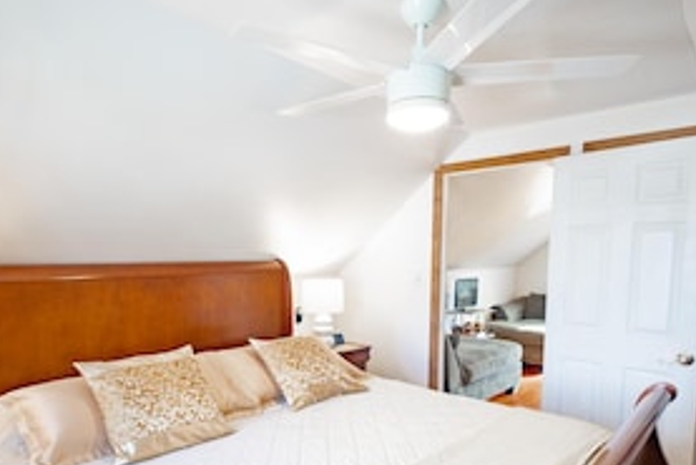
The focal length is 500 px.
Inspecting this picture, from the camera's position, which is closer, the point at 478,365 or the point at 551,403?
the point at 551,403

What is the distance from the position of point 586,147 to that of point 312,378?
2084mm

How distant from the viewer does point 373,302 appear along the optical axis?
162 inches

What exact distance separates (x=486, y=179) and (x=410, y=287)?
118cm

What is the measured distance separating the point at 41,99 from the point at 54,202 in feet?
1.90

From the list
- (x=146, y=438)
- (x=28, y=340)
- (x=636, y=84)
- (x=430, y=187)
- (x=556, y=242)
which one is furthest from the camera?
(x=430, y=187)

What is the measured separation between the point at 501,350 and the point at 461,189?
1.48 m

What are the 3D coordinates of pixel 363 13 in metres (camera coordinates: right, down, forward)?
(0.03, -0.76, 1.77)

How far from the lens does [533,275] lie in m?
6.54

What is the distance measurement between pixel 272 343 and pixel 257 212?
786 mm

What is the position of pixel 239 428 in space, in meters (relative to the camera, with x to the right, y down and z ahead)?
(-0.51, 0.88, 2.18)

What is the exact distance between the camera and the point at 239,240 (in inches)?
123

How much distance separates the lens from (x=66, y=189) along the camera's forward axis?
2.13 meters

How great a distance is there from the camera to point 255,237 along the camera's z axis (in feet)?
10.4

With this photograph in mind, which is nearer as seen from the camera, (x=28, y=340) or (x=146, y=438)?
(x=146, y=438)

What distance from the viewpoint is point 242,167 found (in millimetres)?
2603

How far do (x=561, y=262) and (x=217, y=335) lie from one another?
2.12m

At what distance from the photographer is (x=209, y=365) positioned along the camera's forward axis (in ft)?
8.11

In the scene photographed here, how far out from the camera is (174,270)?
2.83 meters

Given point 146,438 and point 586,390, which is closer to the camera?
point 146,438

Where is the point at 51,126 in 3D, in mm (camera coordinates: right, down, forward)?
(-1178, -411, 1849)

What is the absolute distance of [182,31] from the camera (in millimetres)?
1768

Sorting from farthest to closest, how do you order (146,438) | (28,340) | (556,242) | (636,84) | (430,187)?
1. (430,187)
2. (556,242)
3. (636,84)
4. (28,340)
5. (146,438)
